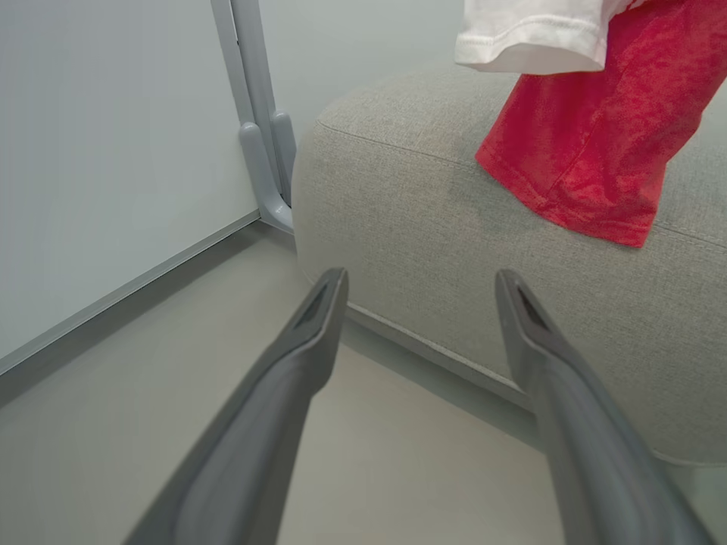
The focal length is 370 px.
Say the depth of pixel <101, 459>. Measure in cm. 47.8
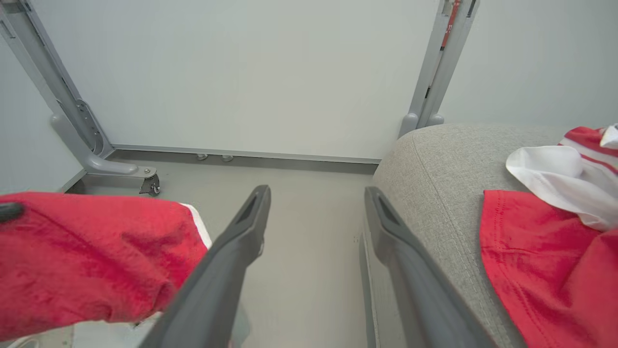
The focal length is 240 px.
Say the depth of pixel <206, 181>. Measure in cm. 81.0
